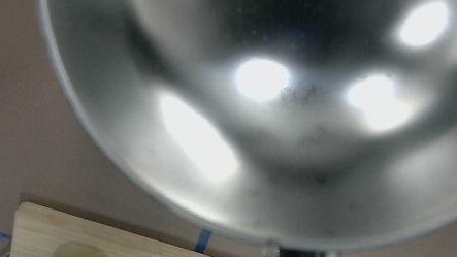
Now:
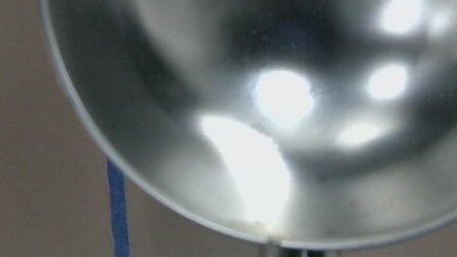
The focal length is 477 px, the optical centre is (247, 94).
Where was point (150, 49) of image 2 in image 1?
moved
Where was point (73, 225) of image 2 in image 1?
hidden
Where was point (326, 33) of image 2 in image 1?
moved
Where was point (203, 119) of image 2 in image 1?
moved
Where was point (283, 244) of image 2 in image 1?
moved
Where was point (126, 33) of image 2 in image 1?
moved
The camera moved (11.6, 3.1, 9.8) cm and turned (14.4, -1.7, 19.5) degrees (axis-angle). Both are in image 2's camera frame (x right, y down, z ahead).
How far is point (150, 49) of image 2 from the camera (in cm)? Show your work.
Match in image 1: it moved, so can't triangulate
Depth by eye ~ 11.8 cm
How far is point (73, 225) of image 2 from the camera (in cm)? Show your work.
Match in image 1: hidden, so can't triangulate
Depth by eye ~ 29.1 cm
